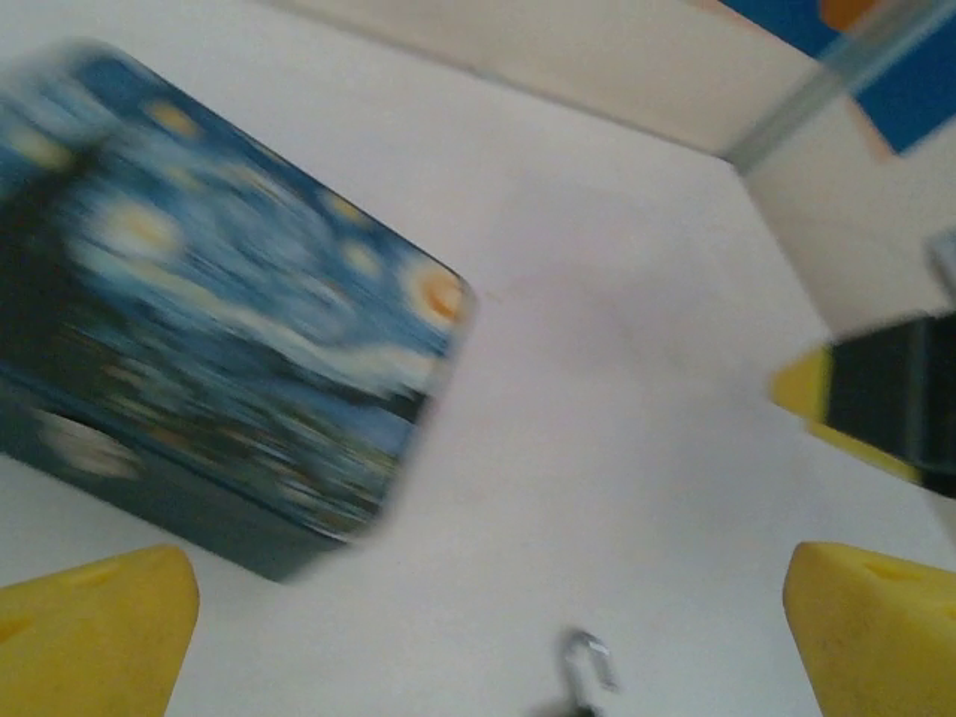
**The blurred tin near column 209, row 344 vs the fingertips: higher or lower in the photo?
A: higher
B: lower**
A

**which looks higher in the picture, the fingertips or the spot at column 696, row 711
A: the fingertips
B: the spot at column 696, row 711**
A

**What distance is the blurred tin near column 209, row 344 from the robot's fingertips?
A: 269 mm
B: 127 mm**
B

